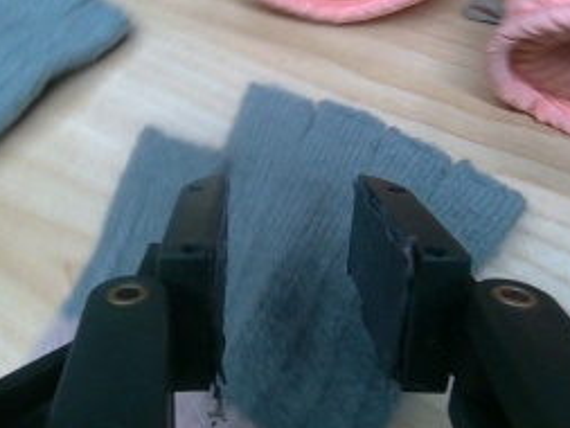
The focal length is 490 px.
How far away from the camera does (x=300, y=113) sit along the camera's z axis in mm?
166

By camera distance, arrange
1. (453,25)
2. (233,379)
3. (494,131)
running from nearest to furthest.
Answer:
(233,379), (494,131), (453,25)

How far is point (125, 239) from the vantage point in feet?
0.494

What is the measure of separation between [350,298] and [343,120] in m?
0.067

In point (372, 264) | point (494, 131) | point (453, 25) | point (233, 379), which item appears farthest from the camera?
point (453, 25)

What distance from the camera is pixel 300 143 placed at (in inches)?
6.24

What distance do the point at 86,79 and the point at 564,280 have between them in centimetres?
17.7

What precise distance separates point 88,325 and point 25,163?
130 millimetres

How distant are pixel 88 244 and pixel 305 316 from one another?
78 mm

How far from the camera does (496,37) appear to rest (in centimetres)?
14.7

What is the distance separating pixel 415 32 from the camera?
19.3 cm

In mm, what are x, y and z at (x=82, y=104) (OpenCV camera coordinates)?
(-77, -41, 178)

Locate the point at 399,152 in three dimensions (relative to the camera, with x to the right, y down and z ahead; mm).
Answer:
(36, -20, 156)

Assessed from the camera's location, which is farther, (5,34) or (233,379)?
(5,34)

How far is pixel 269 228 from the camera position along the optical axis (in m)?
0.140

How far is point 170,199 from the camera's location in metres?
0.157

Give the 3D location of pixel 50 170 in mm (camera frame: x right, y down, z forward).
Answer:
(-83, -15, 166)

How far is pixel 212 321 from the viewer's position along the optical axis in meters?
0.073

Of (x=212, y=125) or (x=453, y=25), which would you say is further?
(x=453, y=25)

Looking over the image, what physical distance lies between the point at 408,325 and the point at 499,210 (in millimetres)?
86

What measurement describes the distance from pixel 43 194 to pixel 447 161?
0.439 ft

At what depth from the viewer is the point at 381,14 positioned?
0.646ft

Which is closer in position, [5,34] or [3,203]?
[3,203]
